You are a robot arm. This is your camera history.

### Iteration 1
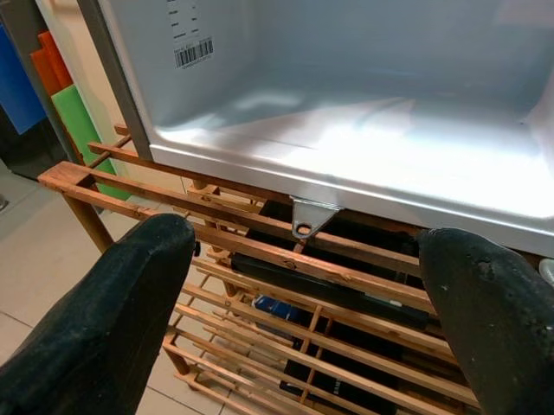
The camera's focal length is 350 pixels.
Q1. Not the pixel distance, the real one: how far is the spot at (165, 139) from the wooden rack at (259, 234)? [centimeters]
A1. 13.3

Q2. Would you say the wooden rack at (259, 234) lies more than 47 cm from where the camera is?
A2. No.

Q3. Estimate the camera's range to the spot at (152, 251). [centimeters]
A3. 7.3


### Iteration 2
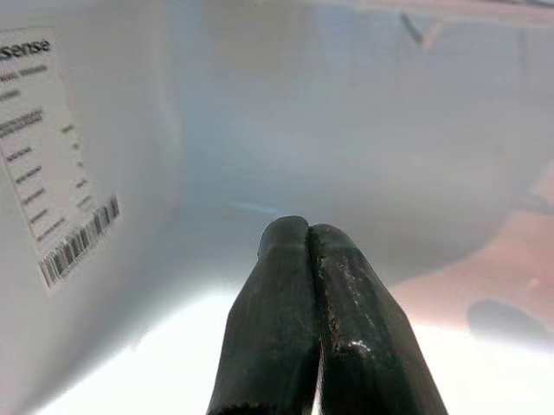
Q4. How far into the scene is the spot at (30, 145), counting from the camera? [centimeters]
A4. 14.0

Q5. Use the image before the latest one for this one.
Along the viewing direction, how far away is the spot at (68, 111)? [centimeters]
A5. 102.5

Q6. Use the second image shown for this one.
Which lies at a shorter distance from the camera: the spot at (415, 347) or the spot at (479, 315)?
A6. spot at (415, 347)

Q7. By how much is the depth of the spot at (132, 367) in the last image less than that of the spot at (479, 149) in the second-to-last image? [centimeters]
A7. 9.5

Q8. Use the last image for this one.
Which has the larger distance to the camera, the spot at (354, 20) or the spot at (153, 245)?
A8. spot at (153, 245)

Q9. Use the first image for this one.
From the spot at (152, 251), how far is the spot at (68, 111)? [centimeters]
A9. 115.2

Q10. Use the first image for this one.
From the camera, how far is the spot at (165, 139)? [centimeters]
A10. 34.4

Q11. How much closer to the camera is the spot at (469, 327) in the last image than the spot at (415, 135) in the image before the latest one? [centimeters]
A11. 7.9

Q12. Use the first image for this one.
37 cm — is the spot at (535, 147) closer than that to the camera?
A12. Yes.

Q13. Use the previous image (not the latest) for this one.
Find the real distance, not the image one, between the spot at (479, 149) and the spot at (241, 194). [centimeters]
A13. 22.0

